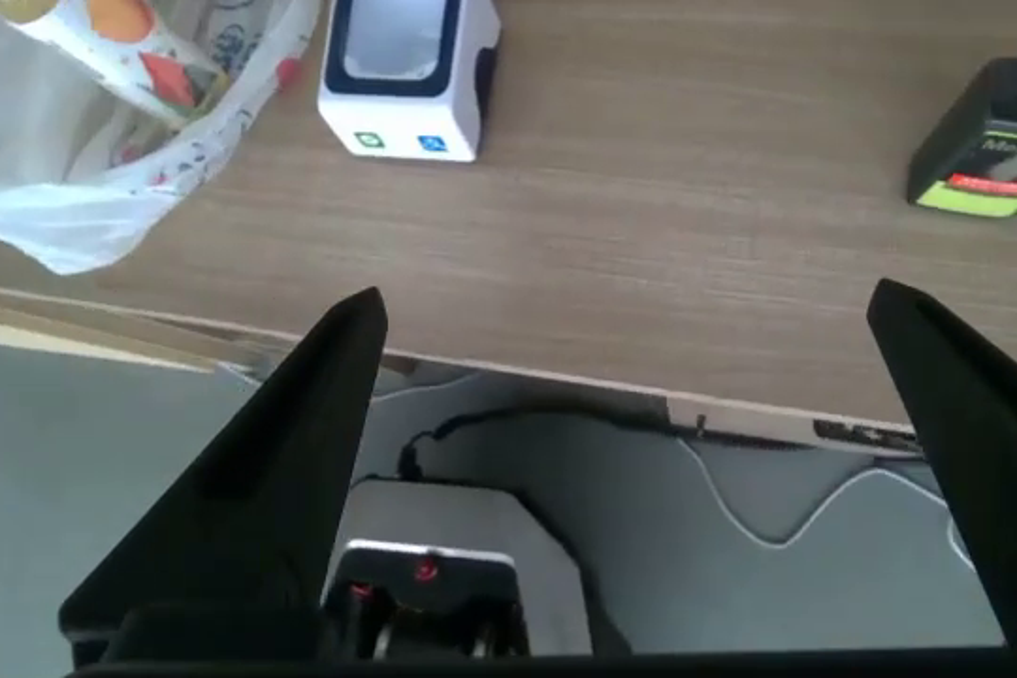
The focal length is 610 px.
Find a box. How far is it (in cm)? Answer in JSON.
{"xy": [411, 48], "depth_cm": 38.4}
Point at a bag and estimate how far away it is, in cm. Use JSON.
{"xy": [76, 132], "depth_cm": 46.1}
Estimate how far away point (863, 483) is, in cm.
106.4
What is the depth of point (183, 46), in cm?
42.8
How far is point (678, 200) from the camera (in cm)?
40.1
